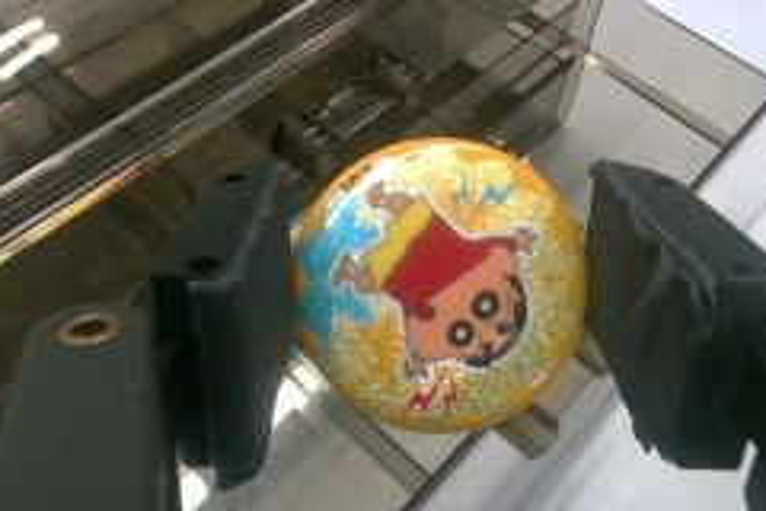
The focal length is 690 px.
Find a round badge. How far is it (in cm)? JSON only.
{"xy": [435, 247], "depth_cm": 10.1}
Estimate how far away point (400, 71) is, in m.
0.14
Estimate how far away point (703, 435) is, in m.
0.09
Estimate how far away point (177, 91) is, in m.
0.12
